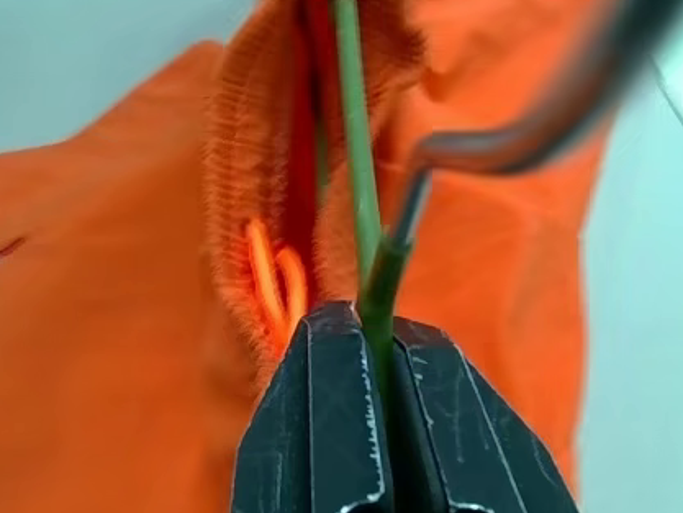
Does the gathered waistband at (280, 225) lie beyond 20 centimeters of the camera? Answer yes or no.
No.
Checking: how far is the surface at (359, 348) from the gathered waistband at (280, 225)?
About 6.7 centimeters apart.
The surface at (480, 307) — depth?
About 22.5 centimeters from the camera.
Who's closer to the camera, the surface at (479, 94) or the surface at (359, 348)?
The surface at (359, 348) is closer.
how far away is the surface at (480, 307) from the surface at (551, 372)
About 3.8 centimeters apart.
